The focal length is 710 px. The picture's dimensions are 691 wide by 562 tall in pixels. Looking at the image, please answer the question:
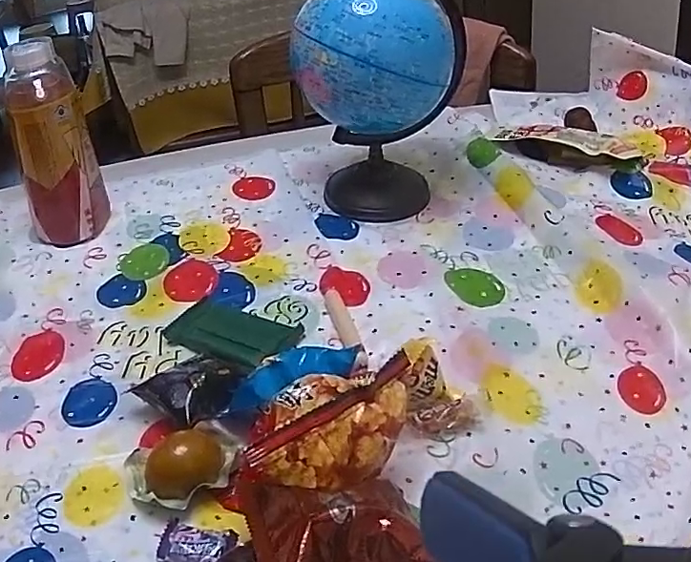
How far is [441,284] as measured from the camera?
0.541 m

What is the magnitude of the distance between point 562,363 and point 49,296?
40.2 centimetres

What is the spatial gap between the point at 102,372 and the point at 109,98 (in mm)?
1900

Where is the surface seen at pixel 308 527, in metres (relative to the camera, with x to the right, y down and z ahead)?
(-0.014, 0.108, 0.302)

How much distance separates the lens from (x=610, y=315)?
506 mm

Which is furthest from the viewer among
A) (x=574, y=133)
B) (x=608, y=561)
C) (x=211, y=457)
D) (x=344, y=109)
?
(x=574, y=133)

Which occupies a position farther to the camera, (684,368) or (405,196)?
(405,196)

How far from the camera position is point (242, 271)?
1.857ft

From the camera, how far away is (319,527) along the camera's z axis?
305mm

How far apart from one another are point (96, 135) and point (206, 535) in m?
2.398

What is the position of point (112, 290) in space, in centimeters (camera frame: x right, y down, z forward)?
(-18.7, 0.7, 55.2)

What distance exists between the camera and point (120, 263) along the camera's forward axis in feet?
1.901

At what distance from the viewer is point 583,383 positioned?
1.489 feet

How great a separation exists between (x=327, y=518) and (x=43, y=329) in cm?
31.3

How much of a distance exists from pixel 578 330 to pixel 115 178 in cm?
48.1

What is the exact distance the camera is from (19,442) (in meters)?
0.417

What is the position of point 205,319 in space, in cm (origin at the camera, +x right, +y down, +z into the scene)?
(-10.0, 2.7, 50.4)

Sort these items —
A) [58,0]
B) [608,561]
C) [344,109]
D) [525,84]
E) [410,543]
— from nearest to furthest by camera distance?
[608,561], [410,543], [344,109], [525,84], [58,0]

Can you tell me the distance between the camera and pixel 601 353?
476 millimetres

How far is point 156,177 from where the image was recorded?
0.704 m

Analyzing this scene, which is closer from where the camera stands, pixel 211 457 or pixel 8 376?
pixel 211 457

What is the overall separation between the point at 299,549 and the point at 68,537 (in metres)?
0.152

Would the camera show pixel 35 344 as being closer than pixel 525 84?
Yes
